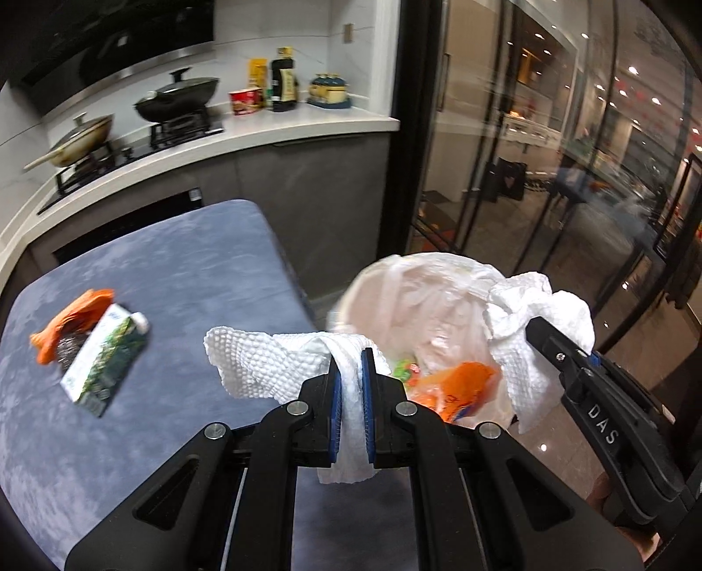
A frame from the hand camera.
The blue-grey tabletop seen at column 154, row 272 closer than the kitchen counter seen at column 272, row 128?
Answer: Yes
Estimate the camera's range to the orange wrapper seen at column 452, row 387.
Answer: 35.0 centimeters or so.
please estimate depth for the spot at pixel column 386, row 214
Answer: That's 104.1 centimeters.
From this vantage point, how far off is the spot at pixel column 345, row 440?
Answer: Approximately 10.7 centimeters.
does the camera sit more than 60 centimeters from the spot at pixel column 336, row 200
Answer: Yes
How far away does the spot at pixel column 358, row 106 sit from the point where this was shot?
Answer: Depth: 89.1 centimeters.
